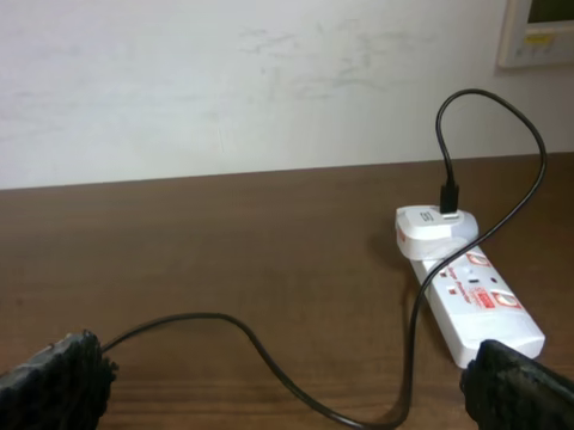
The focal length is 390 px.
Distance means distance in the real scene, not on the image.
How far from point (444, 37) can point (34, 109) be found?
0.60 meters

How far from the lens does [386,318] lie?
334mm

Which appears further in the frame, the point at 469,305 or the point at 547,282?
the point at 547,282

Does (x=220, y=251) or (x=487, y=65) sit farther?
(x=487, y=65)

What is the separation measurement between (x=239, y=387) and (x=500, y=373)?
0.777ft

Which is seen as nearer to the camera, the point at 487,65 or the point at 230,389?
the point at 230,389

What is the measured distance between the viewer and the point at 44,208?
0.57 metres

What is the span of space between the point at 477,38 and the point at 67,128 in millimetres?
613

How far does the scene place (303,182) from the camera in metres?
0.59

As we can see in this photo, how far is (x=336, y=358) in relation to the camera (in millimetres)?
301

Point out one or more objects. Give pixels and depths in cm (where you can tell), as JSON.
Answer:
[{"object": "socket", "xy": [480, 303], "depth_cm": 30.3}, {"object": "pale wall", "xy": [211, 83], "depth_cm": 56.0}, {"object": "cable", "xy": [269, 357]}]

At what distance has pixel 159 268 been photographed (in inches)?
16.53

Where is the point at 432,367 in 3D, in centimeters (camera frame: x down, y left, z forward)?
(11.4, -10.9, 28.8)

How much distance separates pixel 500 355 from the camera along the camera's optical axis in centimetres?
8.3

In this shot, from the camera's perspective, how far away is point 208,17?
516 millimetres

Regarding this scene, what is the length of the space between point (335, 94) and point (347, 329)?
0.37 meters

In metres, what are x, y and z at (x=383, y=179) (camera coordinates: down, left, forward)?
(-0.053, -0.144, 0.578)

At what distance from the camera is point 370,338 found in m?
0.32
